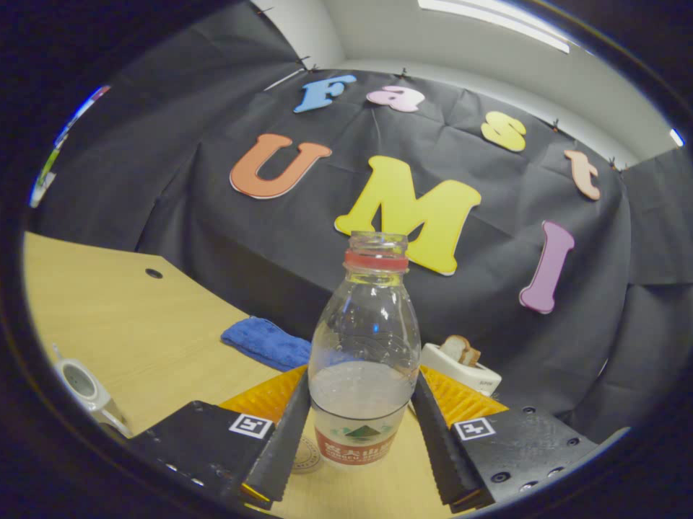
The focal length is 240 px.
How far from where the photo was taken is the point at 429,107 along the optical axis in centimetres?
71.6

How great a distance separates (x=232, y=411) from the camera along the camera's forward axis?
66 millimetres

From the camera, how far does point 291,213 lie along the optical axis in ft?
2.215

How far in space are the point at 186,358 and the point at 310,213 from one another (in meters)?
0.539

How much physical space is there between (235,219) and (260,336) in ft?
1.565

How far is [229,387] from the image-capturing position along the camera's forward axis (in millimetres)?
254

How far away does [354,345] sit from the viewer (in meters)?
0.096

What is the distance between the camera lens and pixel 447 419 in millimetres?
66

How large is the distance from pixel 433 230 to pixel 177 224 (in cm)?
95.5

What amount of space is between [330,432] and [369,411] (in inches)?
1.48

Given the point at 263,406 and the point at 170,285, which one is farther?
the point at 170,285

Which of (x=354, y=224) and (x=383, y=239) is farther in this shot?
(x=354, y=224)

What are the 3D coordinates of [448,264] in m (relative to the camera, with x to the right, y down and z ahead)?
(0.267, 0.013, 0.563)

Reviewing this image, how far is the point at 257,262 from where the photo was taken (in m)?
0.654

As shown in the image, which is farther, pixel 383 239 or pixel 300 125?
pixel 300 125

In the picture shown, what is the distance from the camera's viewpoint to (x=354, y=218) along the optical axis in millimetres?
638

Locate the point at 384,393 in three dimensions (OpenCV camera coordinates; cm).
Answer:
(1.7, 7.3, 9.1)

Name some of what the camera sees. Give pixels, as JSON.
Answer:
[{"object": "coaster", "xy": [307, 455]}]
